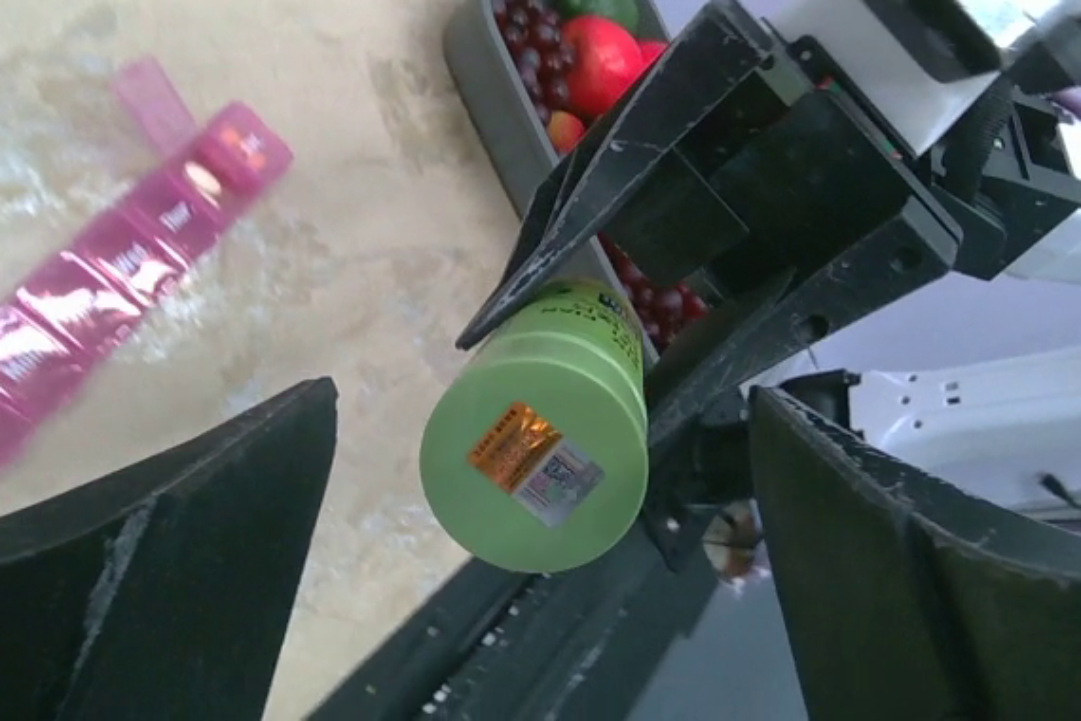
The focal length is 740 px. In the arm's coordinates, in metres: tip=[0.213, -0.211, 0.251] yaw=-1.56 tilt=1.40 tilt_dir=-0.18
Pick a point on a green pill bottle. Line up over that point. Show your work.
Green pill bottle: at (535, 437)
Spot straight below the gripper: (518, 399)
Offset right in the image ≈ 0.007 m
Offset up in the image ≈ -0.006 m
Image right, in the arm's axes = (cos(yaw), sin(yaw)) = (cos(-1.56), sin(-1.56)) = (0.011, -1.000)
Image up, in the arm's axes = (-sin(yaw), cos(yaw)) = (1.000, 0.011)
Move = offset right × image right + offset up × image up = 0.007 × (0.011, -1.000) + (-0.006) × (1.000, 0.011) = (-0.006, -0.007) m
New position = tip + move = (0.213, -0.211) + (-0.006, -0.007) = (0.207, -0.218) m
Length of the move = √((-0.006)² + (-0.007)²) = 0.009 m
Lined up before moving (within 0.02 m)? 0.009 < 0.02, so yes
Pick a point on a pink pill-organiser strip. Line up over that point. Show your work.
Pink pill-organiser strip: at (38, 342)
Spot straight below the gripper: (518, 399)
Offset right in the image ≈ -0.046 m
Offset up in the image ≈ 0.056 m
Image right, in the arm's axes = (cos(yaw), sin(yaw)) = (cos(-1.56), sin(-1.56)) = (0.011, -1.000)
Image up, in the arm's axes = (-sin(yaw), cos(yaw)) = (1.000, 0.011)
Move = offset right × image right + offset up × image up = -0.046 × (0.011, -1.000) + 0.056 × (1.000, 0.011) = (0.055, 0.047) m
New position = tip + move = (0.213, -0.211) + (0.055, 0.047) = (0.268, -0.164) m
Length of the move = √(0.055² + 0.047²) = 0.072 m
Lined up before moving (within 0.02 m)? 0.072 ≥ 0.02, so no
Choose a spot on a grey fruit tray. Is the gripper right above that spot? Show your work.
Grey fruit tray: at (518, 147)
Spot straight below the gripper: (518, 399)
Offset right in the image ≈ 0.178 m
Offset up in the image ≈ 0.258 m
Image right, in the arm's axes = (cos(yaw), sin(yaw)) = (cos(-1.56), sin(-1.56)) = (0.011, -1.000)
Image up, in the arm's axes = (-sin(yaw), cos(yaw)) = (1.000, 0.011)
Move = offset right × image right + offset up × image up = 0.178 × (0.011, -1.000) + 0.258 × (1.000, 0.011) = (0.260, -0.175) m
New position = tip + move = (0.213, -0.211) + (0.260, -0.175) = (0.473, -0.386) m
Length of the move = √(0.260² + (-0.175)²) = 0.313 m
Lined up (within 0.02 m)? 0.313 ≥ 0.02, so no
